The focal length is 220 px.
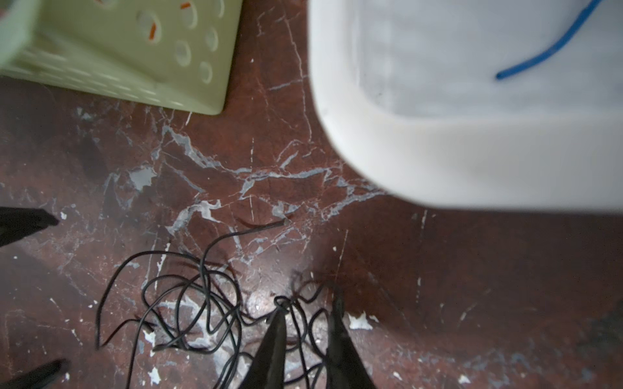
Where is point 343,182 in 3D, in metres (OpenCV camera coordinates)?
(0.021, -0.007, 0.114)

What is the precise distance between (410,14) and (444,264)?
11.1 cm

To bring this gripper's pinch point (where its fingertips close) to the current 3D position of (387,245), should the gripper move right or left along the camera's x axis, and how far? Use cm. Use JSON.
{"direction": "right", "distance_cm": 4.3}

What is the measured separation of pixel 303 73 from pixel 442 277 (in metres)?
0.119

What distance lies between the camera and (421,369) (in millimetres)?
108

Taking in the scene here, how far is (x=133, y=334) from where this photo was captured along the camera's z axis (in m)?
0.150

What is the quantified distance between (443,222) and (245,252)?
0.105 meters

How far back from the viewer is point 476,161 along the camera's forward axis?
0.028 metres

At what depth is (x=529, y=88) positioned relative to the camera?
0.303 ft

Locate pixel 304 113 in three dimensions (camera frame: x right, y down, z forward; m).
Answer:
(0.001, -0.042, 0.118)

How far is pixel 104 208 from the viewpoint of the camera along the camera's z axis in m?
0.153

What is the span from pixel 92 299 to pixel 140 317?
0.143ft

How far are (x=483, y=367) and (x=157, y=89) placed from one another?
0.605ft

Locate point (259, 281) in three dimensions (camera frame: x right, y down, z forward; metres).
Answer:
(-0.026, 0.047, 0.127)

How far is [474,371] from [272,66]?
0.175 metres

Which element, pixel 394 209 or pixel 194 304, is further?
pixel 194 304

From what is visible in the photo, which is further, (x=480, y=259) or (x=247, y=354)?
(x=247, y=354)

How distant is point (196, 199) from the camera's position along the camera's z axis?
13.5cm

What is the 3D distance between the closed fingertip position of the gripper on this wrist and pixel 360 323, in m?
0.038

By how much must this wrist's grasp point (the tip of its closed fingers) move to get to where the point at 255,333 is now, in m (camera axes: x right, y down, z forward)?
(-0.027, 0.025, 0.034)

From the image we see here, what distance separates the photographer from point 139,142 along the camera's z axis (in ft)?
0.474

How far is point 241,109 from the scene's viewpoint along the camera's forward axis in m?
0.127

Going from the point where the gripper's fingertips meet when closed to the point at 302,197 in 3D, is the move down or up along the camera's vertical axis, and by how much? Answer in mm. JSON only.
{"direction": "up", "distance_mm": 50}

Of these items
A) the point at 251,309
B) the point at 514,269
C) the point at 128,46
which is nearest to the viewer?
the point at 128,46

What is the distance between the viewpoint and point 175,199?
139 millimetres

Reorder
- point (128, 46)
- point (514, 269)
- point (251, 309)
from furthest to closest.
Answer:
point (251, 309) > point (514, 269) > point (128, 46)

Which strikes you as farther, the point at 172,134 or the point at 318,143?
the point at 172,134
